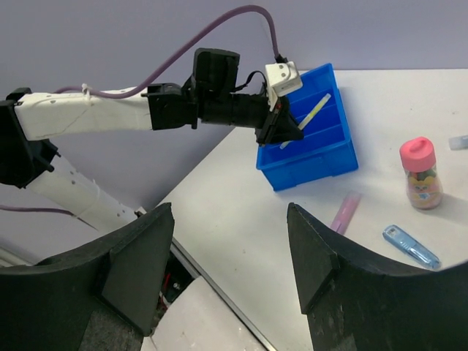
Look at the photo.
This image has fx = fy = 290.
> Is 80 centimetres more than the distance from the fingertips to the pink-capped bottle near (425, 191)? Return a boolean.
true
